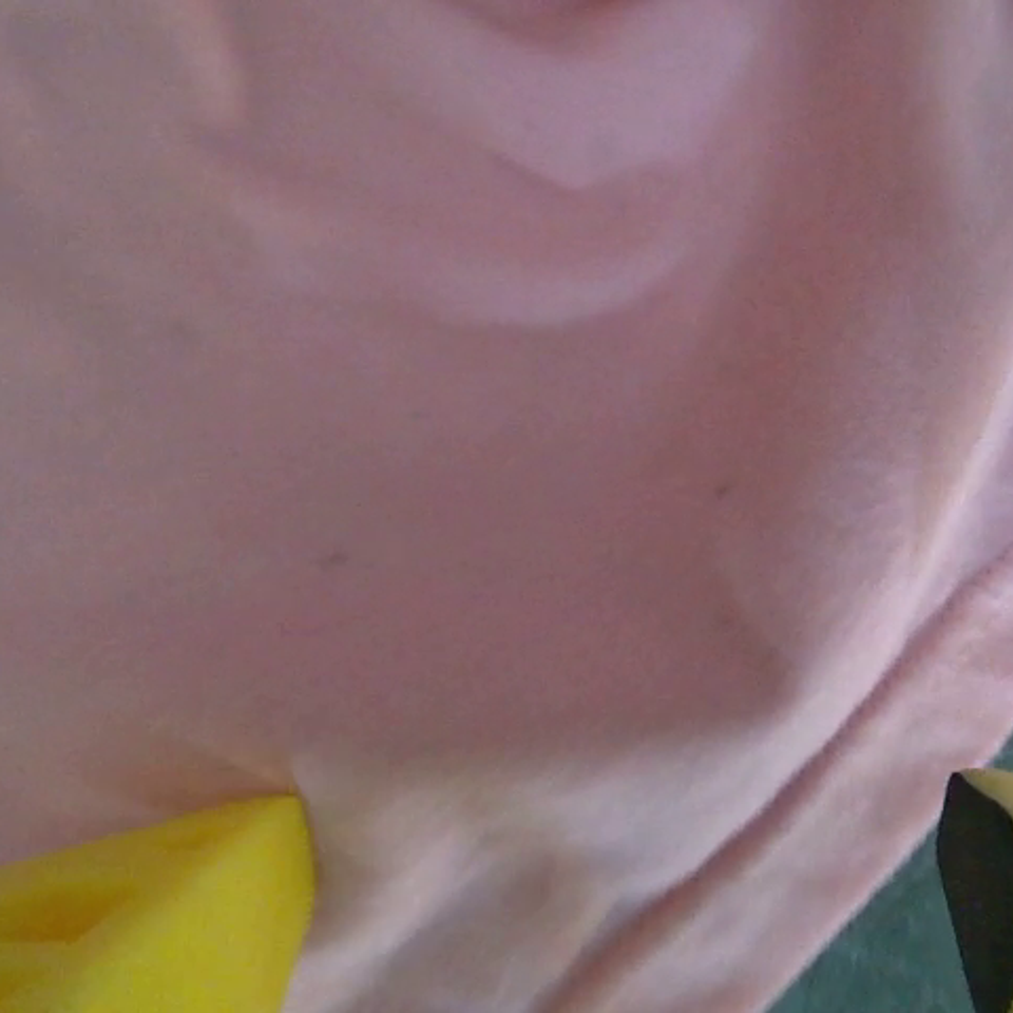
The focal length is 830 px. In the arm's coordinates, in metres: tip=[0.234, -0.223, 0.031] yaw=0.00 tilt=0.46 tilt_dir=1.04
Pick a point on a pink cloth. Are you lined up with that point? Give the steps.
Pink cloth: pixel (583, 442)
Going straight down, the gripper lands at: (595, 768)
Gap right in the picture ≈ -0.001 m
Gap up in the picture ≈ 0.043 m
Picture right, in the arm's axes = (cos(yaw), sin(yaw)) = (cos(0.00), sin(0.00)) = (1.000, 0.000)
Picture up, in the arm's axes = (-sin(yaw), cos(yaw)) = (0.000, 1.000)
Move = gap right × picture right + gap up × picture up = -0.001 × (1.000, 0.000) + 0.043 × (0.000, 1.000) = (-0.001, 0.043) m
New position = tip + move = (0.234, -0.223) + (-0.001, 0.043) = (0.233, -0.180) m
Length of the move = √((-0.001)² + 0.043²) = 0.043 m
Lined up (within 0.02 m)? 0.043 ≥ 0.02, so no
